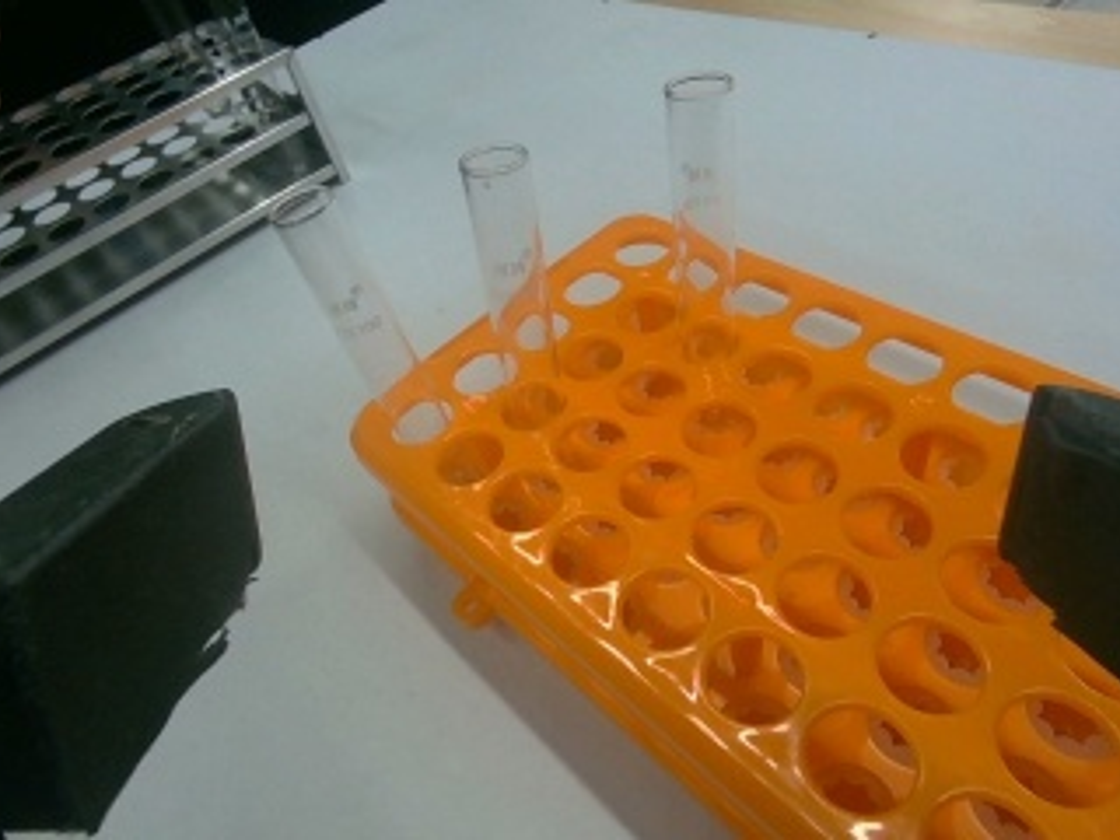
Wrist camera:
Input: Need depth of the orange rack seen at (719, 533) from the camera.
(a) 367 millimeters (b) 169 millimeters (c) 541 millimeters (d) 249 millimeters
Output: b
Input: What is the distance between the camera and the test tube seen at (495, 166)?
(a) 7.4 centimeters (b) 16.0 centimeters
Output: b
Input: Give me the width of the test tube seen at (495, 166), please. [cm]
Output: 1.4 centimeters.
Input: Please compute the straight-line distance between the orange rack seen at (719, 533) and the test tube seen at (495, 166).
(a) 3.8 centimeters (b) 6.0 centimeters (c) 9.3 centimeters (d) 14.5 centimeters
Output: c
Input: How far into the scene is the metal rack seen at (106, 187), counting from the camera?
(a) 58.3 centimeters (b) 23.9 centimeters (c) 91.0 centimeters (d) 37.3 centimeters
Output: d
